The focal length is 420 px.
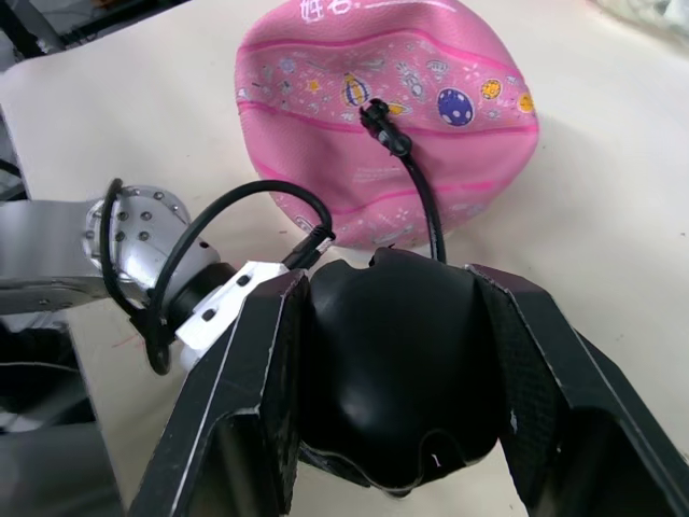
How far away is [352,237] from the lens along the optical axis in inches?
9.85

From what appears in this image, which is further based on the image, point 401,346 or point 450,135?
point 450,135

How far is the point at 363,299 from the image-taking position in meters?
0.081

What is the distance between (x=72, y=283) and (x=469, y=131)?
23.7 centimetres

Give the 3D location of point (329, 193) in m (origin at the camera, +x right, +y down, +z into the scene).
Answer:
(-0.009, -0.036, 0.267)

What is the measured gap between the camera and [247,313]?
0.237ft

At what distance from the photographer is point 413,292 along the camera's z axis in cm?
8.2

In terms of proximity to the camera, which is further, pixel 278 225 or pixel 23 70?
pixel 23 70

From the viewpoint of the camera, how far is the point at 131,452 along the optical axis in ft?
0.815

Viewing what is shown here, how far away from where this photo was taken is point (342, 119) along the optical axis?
0.278m

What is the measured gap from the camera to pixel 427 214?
228 mm

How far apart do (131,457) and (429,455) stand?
9.51 inches

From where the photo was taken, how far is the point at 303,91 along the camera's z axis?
0.890 ft

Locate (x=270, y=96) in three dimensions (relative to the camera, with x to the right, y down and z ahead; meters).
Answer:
(-0.046, -0.096, 0.263)

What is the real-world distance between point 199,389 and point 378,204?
0.670 ft

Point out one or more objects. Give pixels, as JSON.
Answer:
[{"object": "needle", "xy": [375, 115]}]

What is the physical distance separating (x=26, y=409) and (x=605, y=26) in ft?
3.903

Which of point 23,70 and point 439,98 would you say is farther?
point 23,70
